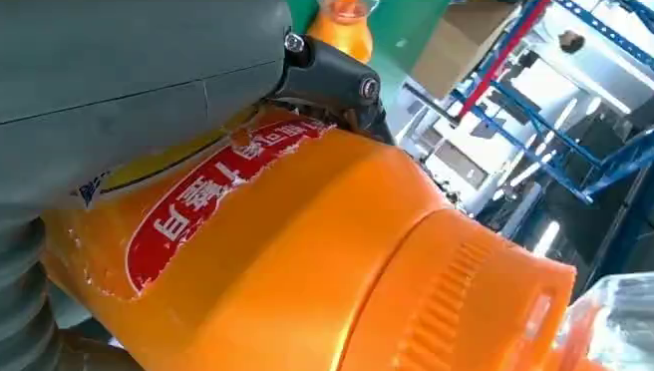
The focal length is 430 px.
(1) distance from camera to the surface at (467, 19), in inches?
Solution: 36.0
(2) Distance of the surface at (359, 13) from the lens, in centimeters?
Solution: 42.5
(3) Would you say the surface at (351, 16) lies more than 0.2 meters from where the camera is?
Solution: Yes
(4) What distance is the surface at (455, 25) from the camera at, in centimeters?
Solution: 90.4
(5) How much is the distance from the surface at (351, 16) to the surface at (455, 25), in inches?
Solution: 22.4
